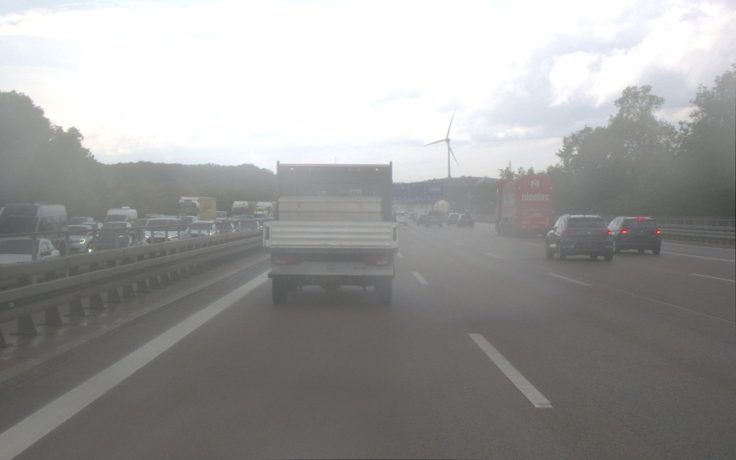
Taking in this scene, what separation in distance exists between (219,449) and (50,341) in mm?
6160

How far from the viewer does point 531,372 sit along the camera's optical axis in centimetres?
1265

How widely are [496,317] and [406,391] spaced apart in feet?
26.9

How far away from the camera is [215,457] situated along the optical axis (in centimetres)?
815

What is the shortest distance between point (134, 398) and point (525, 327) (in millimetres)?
8229

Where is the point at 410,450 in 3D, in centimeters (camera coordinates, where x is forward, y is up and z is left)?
(850, -145, -29)

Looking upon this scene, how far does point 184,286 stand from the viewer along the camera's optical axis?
2504 centimetres

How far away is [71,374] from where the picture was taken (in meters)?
12.3

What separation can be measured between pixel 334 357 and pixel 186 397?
3.39 m

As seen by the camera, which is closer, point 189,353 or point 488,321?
point 189,353

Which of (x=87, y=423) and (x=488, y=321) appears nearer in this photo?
(x=87, y=423)

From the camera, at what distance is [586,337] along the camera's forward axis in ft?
53.6

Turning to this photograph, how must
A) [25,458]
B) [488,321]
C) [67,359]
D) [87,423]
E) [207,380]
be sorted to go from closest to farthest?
[25,458] < [87,423] < [207,380] < [67,359] < [488,321]

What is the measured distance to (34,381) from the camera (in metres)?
11.6

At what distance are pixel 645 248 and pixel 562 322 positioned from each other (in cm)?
3219

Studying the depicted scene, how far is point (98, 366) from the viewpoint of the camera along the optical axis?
12.9 metres

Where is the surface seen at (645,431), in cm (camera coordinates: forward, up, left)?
(924, -144, -197)

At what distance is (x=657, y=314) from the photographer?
20291mm

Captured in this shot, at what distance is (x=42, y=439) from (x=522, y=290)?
1859 centimetres

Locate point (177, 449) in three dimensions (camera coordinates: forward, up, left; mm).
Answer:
(8528, -1446, 1220)

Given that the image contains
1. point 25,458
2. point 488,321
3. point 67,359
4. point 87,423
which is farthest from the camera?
point 488,321

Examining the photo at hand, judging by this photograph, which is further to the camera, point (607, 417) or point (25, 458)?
point (607, 417)

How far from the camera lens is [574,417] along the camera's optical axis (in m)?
10.1
